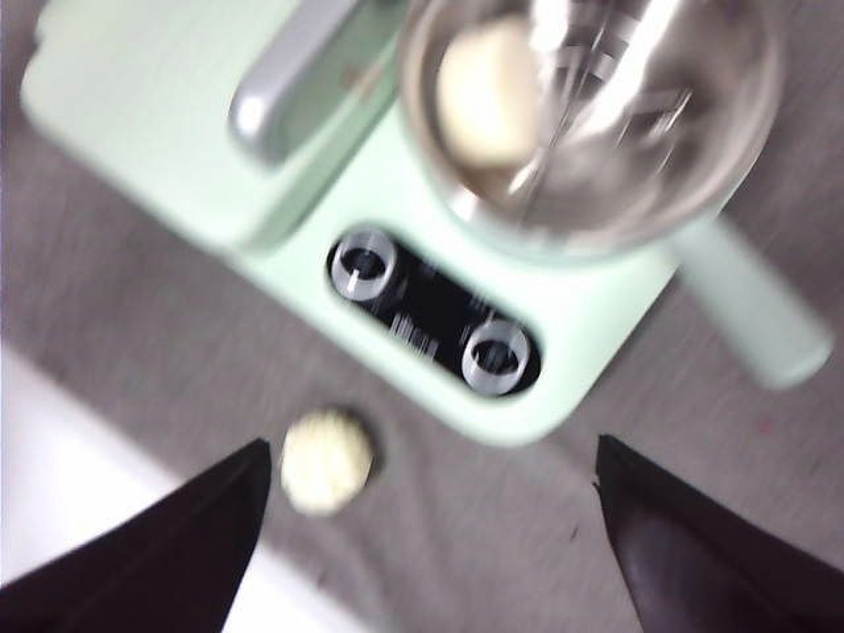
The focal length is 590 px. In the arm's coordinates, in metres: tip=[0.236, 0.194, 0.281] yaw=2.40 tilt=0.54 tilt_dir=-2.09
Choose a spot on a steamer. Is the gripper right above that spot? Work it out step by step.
Steamer: pixel (600, 198)
Spot straight below the gripper: (478, 425)
Gap right in the picture ≈ 0.057 m
Gap up in the picture ≈ 0.105 m
Picture right, in the arm's axes = (cos(yaw), sin(yaw)) = (cos(2.40), sin(2.40)) = (-0.737, 0.675)
Picture up, in the arm's axes = (-sin(yaw), cos(yaw)) = (-0.675, -0.737)
Move = gap right × picture right + gap up × picture up = 0.057 × (-0.737, 0.675) + 0.105 × (-0.675, -0.737) = (-0.113, -0.039) m
New position = tip + move = (0.236, 0.194) + (-0.113, -0.039) = (0.123, 0.155) m
Length of the move = √((-0.113)² + (-0.039)²) = 0.120 m
Lined up (within 0.02 m)? 0.120 ≥ 0.02, so no
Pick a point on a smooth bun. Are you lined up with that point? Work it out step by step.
Smooth bun: pixel (488, 92)
Spot straight below the gripper: (478, 425)
Gap right in the picture ≈ 0.007 m
Gap up in the picture ≈ 0.146 m
Picture right, in the arm's axes = (cos(yaw), sin(yaw)) = (cos(2.40), sin(2.40)) = (-0.737, 0.675)
Picture up, in the arm's axes = (-sin(yaw), cos(yaw)) = (-0.675, -0.737)
Move = gap right × picture right + gap up × picture up = 0.007 × (-0.737, 0.675) + 0.146 × (-0.675, -0.737) = (-0.104, -0.103) m
New position = tip + move = (0.236, 0.194) + (-0.104, -0.103) = (0.132, 0.091) m
Length of the move = √((-0.104)² + (-0.103)²) = 0.146 m
Lined up (within 0.02 m)? 0.146 ≥ 0.02, so no
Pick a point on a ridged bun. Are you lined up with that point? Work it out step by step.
Ridged bun: pixel (327, 459)
Spot straight below the gripper: (478, 425)
Gap right in the picture ≈ -0.090 m
Gap up in the picture ≈ -0.022 m
Picture right, in the arm's axes = (cos(yaw), sin(yaw)) = (cos(2.40), sin(2.40)) = (-0.737, 0.675)
Picture up, in the arm's axes = (-sin(yaw), cos(yaw)) = (-0.675, -0.737)
Move = gap right × picture right + gap up × picture up = -0.090 × (-0.737, 0.675) + (-0.022) × (-0.675, -0.737) = (0.081, -0.045) m
New position = tip + move = (0.236, 0.194) + (0.081, -0.045) = (0.317, 0.149) m
Length of the move = √(0.081² + (-0.045)²) = 0.093 m
Lined up (within 0.02 m)? 0.093 ≥ 0.02, so no
